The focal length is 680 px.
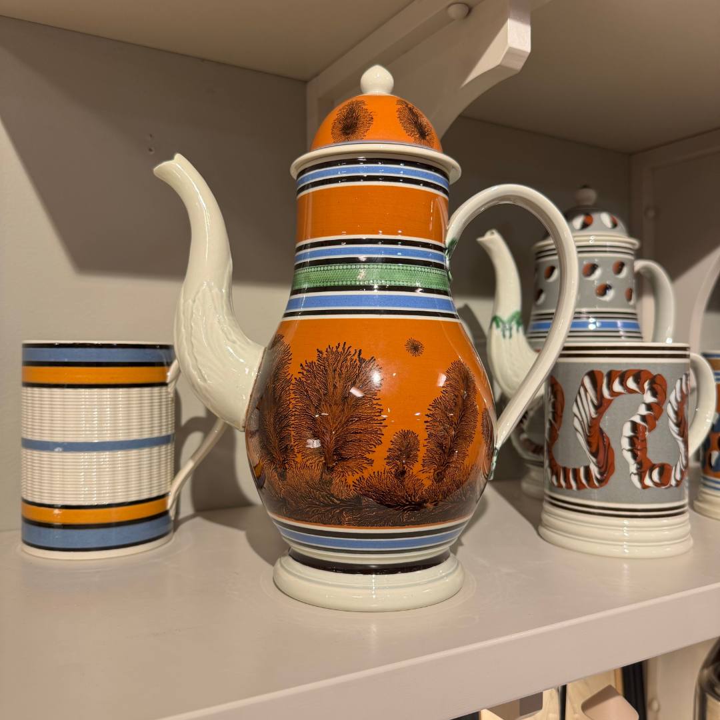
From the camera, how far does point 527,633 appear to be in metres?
0.35

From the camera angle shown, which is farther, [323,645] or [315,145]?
[315,145]

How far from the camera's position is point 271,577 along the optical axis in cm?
44

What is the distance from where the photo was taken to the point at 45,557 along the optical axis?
0.48 m

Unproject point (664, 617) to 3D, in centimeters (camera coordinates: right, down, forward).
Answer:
(18, 15, 39)

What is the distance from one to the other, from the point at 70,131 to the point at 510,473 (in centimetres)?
57

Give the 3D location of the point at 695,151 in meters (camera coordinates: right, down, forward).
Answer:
(0.41, -0.26, 0.83)

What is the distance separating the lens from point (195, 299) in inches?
16.5

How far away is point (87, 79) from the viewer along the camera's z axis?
0.57m

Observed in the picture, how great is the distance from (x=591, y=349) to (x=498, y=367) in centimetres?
12

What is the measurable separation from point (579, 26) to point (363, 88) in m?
0.24

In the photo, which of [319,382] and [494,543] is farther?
[494,543]

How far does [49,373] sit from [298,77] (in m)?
0.37

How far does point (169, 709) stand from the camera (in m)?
0.27

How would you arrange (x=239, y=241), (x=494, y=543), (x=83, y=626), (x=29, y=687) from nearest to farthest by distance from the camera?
(x=29, y=687) < (x=83, y=626) < (x=494, y=543) < (x=239, y=241)

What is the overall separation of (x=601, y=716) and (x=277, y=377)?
14.6 inches

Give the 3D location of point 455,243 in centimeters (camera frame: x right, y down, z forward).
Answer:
(6, -7, 43)

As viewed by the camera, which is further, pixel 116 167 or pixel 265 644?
pixel 116 167

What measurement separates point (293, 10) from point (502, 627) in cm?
46

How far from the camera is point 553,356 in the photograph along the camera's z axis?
0.44 metres

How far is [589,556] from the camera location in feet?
1.60

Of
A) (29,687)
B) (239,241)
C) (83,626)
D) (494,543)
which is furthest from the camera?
(239,241)

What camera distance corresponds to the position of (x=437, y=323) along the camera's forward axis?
39cm
